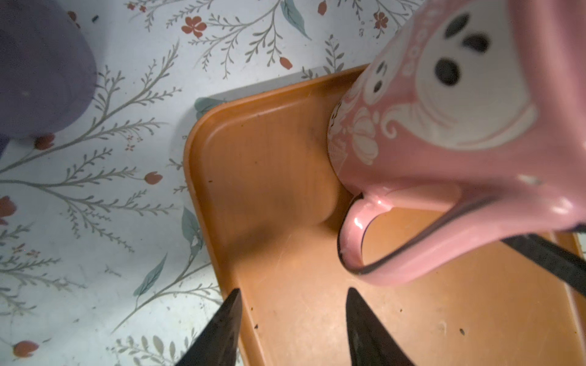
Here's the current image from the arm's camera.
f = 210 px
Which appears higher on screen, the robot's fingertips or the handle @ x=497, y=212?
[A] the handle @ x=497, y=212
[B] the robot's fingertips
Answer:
A
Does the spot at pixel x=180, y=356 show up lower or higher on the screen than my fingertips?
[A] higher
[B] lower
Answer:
B
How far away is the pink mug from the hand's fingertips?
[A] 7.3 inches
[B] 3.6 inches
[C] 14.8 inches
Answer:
B
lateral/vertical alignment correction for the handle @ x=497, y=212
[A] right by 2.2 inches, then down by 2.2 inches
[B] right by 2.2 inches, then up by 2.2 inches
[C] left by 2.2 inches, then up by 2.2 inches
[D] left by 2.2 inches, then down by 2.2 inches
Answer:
B
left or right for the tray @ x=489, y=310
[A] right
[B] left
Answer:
A
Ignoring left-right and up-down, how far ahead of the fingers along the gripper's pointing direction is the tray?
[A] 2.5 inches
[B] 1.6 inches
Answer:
B
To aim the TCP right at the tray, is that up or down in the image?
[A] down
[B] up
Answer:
A
